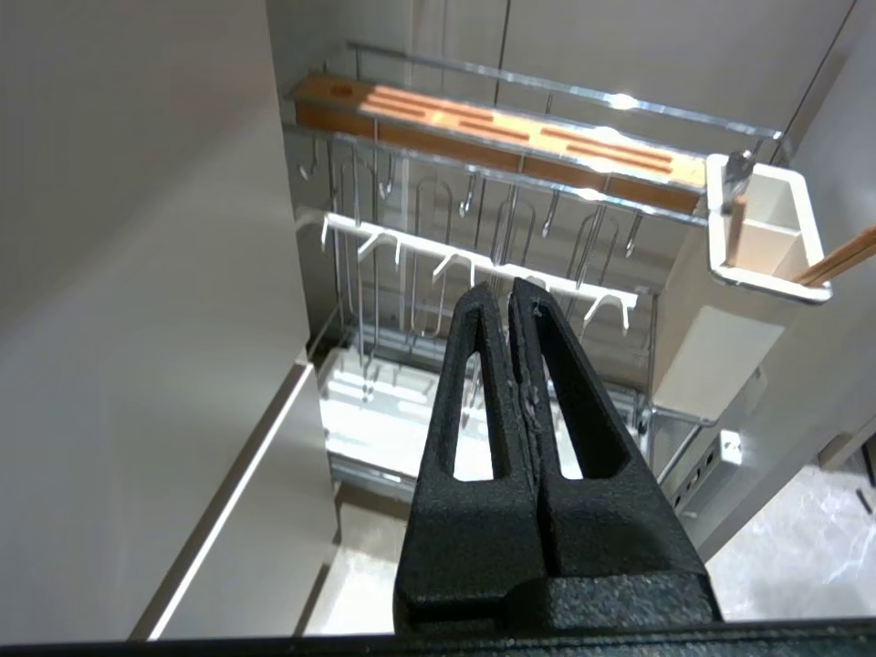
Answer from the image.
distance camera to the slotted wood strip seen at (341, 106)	50.3 centimeters
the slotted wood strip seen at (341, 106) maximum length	35.1 centimeters
